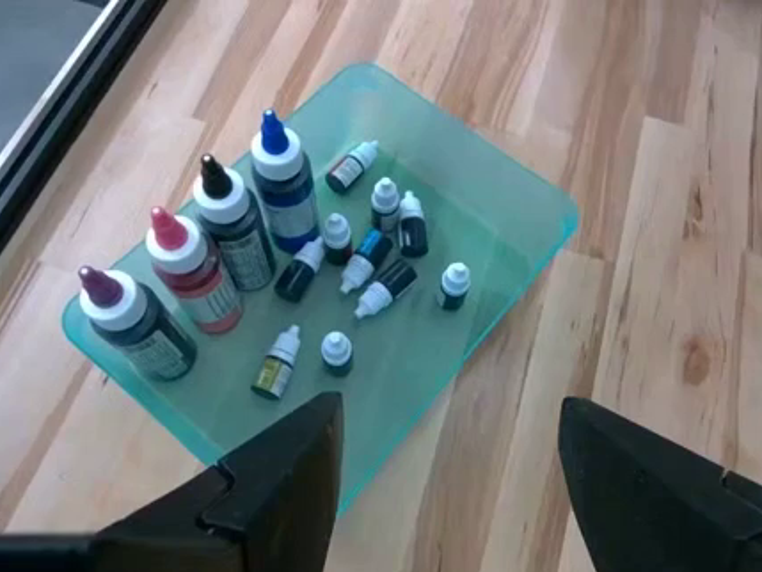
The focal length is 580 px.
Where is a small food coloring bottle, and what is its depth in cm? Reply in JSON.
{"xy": [135, 327], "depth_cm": 29.5}
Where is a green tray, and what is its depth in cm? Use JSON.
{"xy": [500, 214], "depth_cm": 41.7}
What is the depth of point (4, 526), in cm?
32.5
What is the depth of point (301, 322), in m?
0.38
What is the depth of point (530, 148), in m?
0.45
